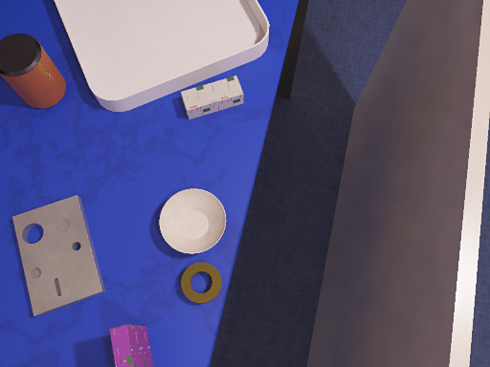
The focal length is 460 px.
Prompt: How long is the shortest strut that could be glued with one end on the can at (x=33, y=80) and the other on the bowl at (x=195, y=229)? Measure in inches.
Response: 10.5

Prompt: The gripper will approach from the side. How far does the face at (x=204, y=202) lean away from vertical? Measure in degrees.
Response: 44

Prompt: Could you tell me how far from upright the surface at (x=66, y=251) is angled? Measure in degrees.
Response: 90

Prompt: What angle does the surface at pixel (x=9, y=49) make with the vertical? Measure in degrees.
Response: 90

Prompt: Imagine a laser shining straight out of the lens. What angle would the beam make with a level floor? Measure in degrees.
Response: 72

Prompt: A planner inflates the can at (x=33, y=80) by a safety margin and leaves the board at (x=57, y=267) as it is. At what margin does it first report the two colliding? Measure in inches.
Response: 6.7

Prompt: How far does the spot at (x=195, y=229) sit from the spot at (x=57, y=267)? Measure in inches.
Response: 8.2

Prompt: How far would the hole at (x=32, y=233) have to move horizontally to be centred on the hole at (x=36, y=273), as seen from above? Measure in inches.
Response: 2.4

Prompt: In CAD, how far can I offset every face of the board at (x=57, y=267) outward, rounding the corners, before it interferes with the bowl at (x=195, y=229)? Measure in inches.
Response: 4.2

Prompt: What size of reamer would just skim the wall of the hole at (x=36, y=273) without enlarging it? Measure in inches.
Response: 0.6

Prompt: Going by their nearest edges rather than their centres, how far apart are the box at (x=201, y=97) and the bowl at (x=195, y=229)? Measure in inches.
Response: 5.2

